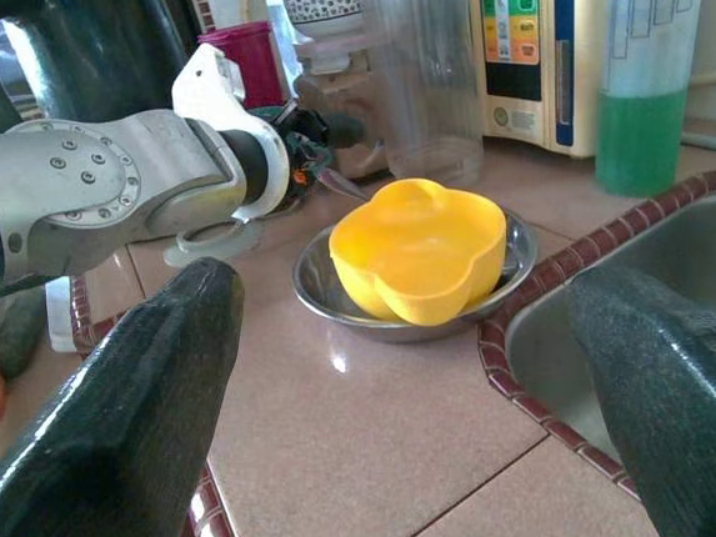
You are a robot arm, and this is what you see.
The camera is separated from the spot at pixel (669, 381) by 0.069m.
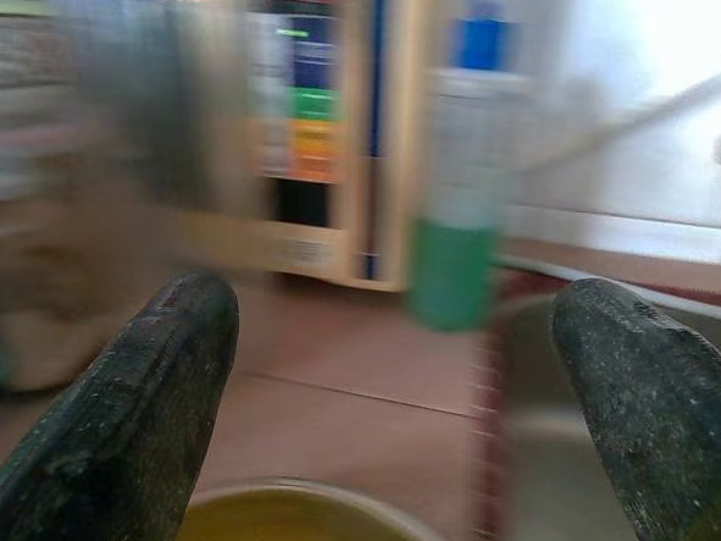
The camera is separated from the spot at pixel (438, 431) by 0.269m.
